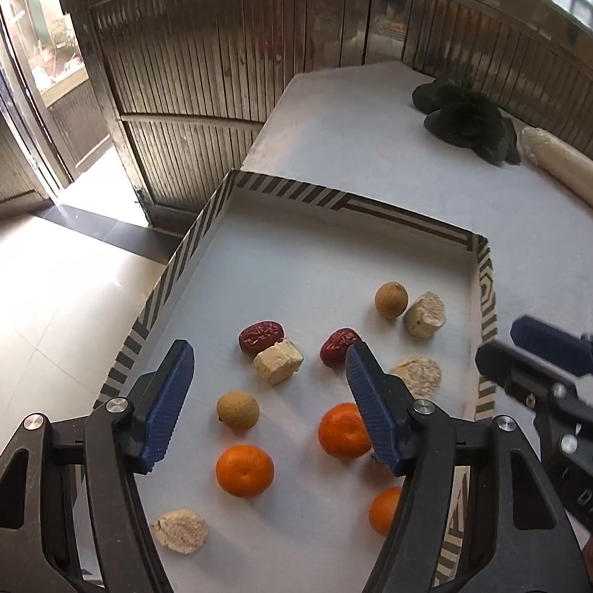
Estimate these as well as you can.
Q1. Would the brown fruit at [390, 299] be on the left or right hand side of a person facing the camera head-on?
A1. left

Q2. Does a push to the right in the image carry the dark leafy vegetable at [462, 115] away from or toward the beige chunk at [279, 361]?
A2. away from

